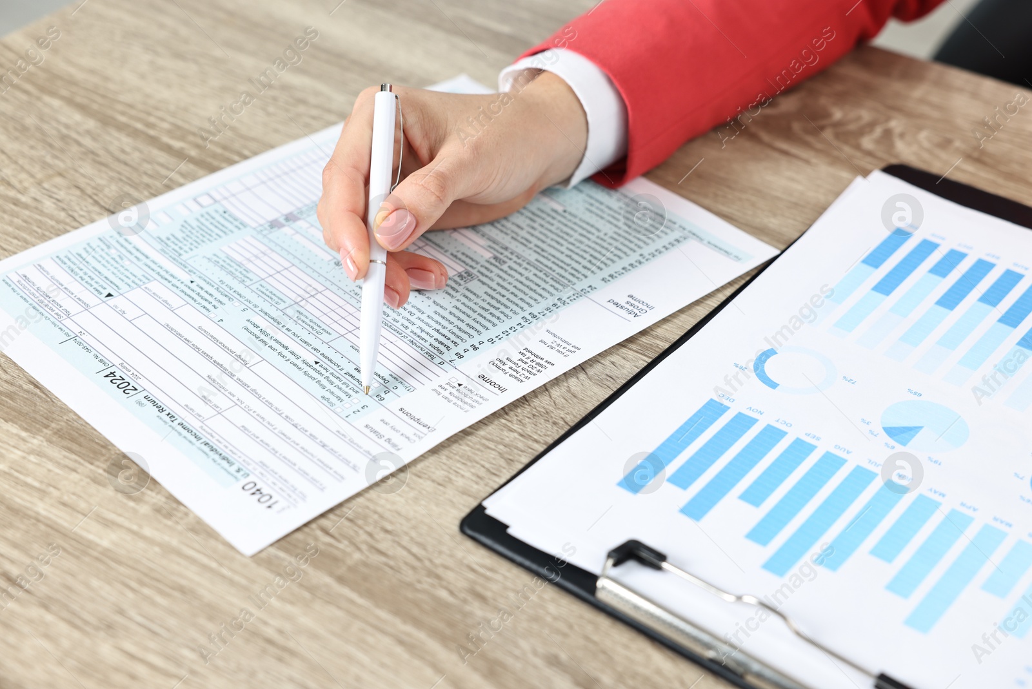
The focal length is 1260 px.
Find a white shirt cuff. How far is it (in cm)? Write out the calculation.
Position in the image: (591, 102)
Opposite edges: (545, 51), (620, 157)
Size in the image = √((620 − 545)² + (157 − 51)²) = 130 px
Physical size ≈ 6.1 cm
Depth = focal length × physical size ÷ size in the image = 1260 × 6.1 ÷ 130 = 59.1 cm
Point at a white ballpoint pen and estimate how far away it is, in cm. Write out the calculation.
Position in the image: (371, 217)
Opposite edges: (367, 394), (386, 84)
Size in the image = √((386 − 367)² + (394 − 84)²) = 311 px
Physical size ≈ 12.5 cm
Depth = focal length × physical size ÷ size in the image = 1260 × 12.5 ÷ 311 = 50.6 cm
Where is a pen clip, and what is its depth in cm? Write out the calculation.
Position in the image: (402, 141)
Opposite edges: (393, 190), (400, 96)
Size in the image = √((400 − 393)² + (190 − 96)²) = 94 px
Physical size ≈ 3.9 cm
Depth = focal length × physical size ÷ size in the image = 1260 × 3.9 ÷ 94 = 52.3 cm
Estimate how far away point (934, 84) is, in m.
0.661
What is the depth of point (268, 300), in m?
0.513
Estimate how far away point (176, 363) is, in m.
0.479
